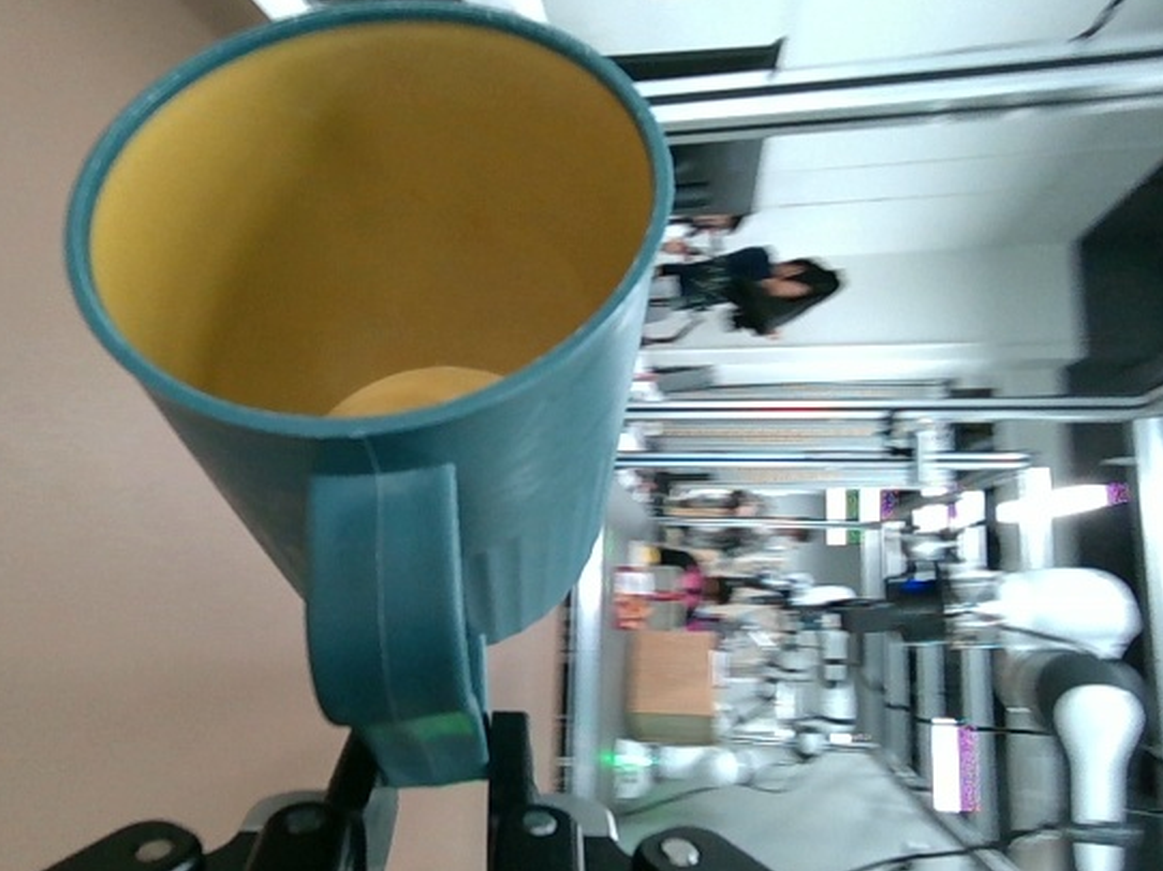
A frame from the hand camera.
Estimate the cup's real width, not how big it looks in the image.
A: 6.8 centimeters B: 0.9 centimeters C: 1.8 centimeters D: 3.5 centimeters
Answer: A
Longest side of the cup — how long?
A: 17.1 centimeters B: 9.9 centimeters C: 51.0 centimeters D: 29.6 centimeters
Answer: B
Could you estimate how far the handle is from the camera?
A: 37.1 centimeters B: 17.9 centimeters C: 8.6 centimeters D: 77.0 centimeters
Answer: C
